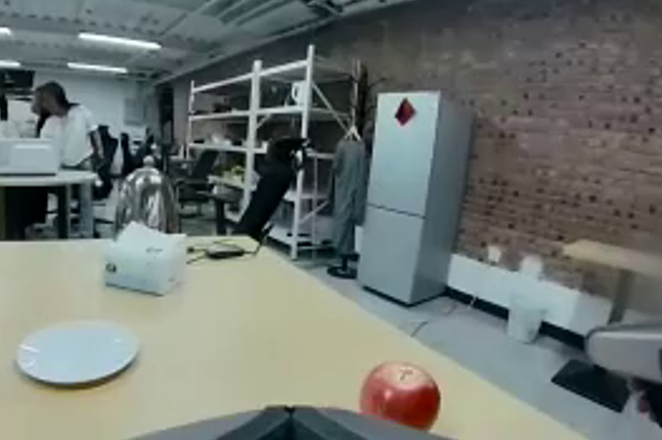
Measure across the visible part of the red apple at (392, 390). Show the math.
Real span ≈ 7.6 cm
Opposite edges: (362, 382), (440, 404)
Span in pixels = √((440 - 362)² + (404 - 382)²) = 81 px
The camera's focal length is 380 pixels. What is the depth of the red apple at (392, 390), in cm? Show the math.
Distance from the camera = focal length · real span / span in pixels = 380 · 7.6 / 81 = 35.7 cm
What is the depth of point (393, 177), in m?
2.643
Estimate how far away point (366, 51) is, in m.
3.492
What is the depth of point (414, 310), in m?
2.595
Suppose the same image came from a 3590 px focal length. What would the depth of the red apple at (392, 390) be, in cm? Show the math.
Distance from the camera = focal length · real span / span in pixels = 3590 · 7.6 / 81 = 336.8 cm
